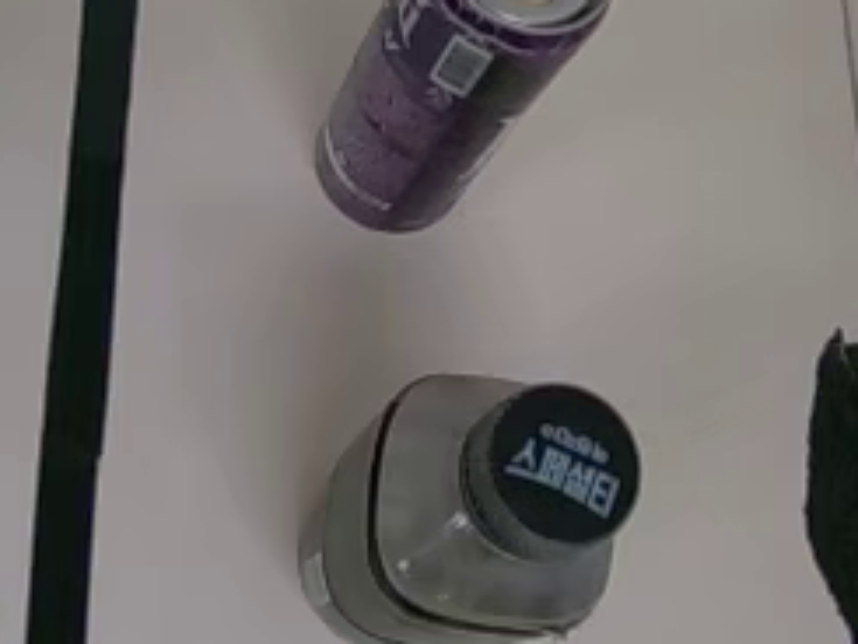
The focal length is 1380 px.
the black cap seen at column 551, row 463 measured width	1.6 in
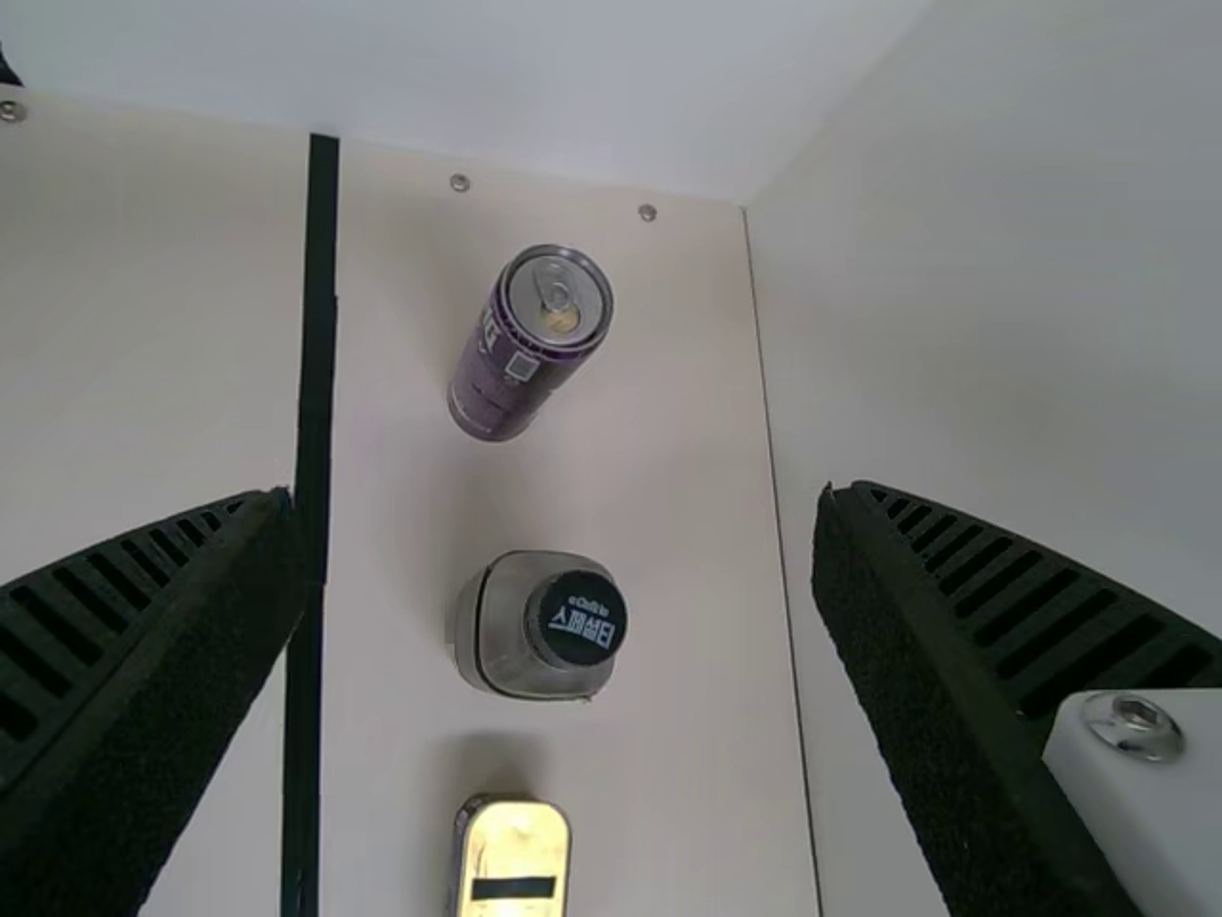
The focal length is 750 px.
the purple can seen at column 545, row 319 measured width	2.1 in
